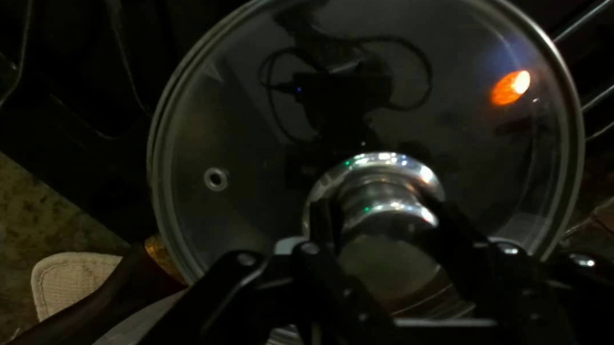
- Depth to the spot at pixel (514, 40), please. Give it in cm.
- Its depth is about 18 cm.
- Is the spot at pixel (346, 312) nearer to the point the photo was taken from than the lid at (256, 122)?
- Yes
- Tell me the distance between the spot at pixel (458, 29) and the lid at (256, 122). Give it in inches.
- 4 in or so.
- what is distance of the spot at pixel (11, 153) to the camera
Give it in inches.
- The depth is 12 in.
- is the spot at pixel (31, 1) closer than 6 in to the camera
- No
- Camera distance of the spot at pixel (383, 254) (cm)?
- Its depth is about 16 cm.
